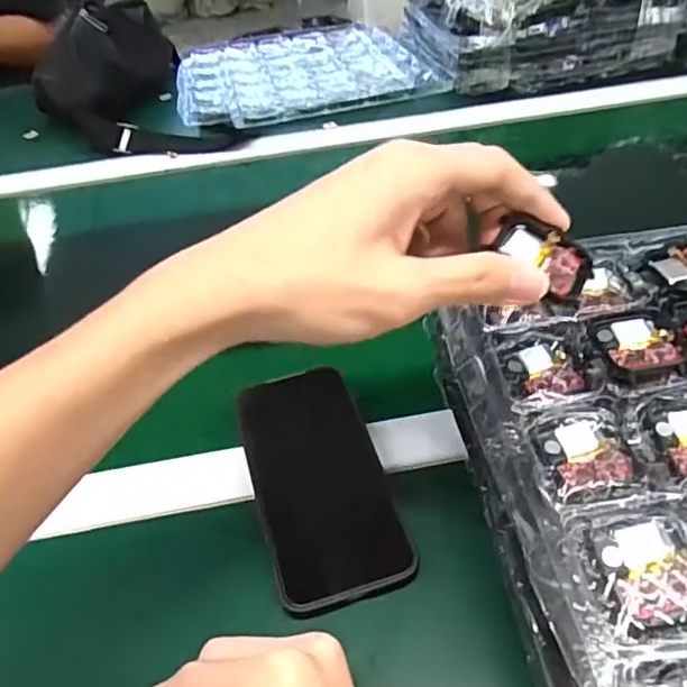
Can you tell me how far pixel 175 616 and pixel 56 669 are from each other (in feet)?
0.221

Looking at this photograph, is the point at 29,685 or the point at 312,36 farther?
the point at 312,36

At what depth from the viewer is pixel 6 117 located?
0.827m

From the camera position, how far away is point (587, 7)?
0.727 meters

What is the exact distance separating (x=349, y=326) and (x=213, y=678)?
0.153m

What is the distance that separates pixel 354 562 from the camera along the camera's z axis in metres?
0.350

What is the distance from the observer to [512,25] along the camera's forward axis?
0.723 metres

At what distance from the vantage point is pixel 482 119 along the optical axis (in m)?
0.795

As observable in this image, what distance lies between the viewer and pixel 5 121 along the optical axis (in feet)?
2.697

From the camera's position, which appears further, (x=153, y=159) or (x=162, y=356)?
(x=153, y=159)

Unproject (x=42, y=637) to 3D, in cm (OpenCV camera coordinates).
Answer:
(-16.7, 16.3, 35.3)

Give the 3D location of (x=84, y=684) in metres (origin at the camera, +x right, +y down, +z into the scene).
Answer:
(-0.146, 0.192, 0.357)

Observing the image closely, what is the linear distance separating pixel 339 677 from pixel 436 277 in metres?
0.166

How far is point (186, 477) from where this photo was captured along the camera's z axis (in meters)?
0.390

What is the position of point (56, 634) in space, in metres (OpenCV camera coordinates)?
(-0.161, 0.164, 0.356)

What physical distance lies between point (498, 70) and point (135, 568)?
67.3 centimetres

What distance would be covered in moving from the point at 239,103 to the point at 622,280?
52.0cm

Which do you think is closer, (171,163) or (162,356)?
(162,356)

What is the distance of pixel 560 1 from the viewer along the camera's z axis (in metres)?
0.719

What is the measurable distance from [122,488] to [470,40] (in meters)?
0.627

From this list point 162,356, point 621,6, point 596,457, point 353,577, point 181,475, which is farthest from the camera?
point 621,6

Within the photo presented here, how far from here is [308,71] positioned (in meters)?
0.810

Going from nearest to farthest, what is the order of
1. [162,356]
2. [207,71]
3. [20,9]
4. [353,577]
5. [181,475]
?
[162,356], [353,577], [181,475], [207,71], [20,9]
